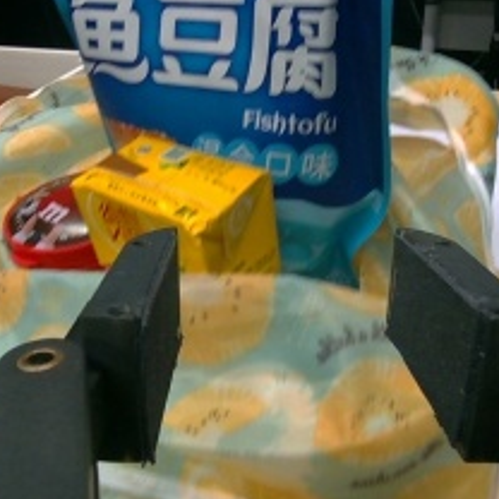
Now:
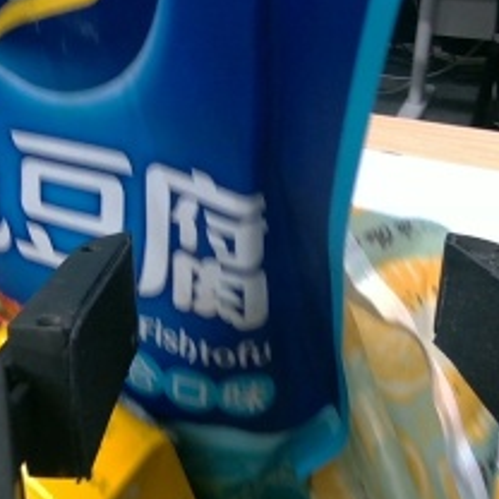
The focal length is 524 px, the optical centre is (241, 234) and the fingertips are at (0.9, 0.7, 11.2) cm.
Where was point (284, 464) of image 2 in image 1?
[339, 243]
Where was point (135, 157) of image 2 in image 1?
out of view
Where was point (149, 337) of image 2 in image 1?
[250, 123]
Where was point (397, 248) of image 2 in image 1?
[417, 71]
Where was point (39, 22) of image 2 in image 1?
out of view
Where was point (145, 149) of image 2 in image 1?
out of view
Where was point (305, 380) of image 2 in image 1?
[359, 162]
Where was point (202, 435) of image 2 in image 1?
[285, 205]
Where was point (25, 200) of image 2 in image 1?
[162, 38]
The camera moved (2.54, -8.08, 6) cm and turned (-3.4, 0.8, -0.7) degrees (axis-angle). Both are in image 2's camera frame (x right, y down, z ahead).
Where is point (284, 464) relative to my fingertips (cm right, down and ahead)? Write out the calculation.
Same point in image 1: (339, 243)
Lens distortion: small
With the camera's turn undone = (339, 243) rotated by (3.4, -0.8, 0.7) degrees = (332, 213)
Disparity in y = 213 - 464 = -251 px
Pixels from centre = 213 - 234 = -21 px
Depth = (focal length * move down - pixels from centre * move ahead) / disparity = (524 * (-8.08) - (-21) * 6) / (-251) = (-4233.92 - (-126)) / (-251) = -4107.92 / (-251) = 16.4 cm
Right of the camera = (x - centre x) * depth / focal length = (284 - 241) * 16.4 / 524 = 1.3 cm
Down from the camera = (y - centre y) * depth / focal length = (464 - 234) * 16.4 / 524 = 7.2 cm
From the fingertips = (right, down, depth) - fingertips = (1.3, 7.2, 16.4) - (0.9, 0.7, 11.2) = (0.4, 6.5, 5.2) cm
Between the fingers? no
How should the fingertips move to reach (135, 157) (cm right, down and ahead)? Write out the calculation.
Same point in image 1: out of view, so can't triangulate
Estimated depth: about 12.1 cm
Right of the camera = (x - centre x) * depth / focal length = (135 - 241) * 12.1 / 524 = -2.4 cm
Down from the camera = (y - centre y) * depth / focal length = (157 - 234) * 12.1 / 524 = -1.8 cm
From the fingertips = (right, down, depth) - fingertips = (-2.4, -1.8, 12.1) - (0.9, 0.7, 11.2) = (-3.3, -2.5, 0.9) cm
Between the fingers? no
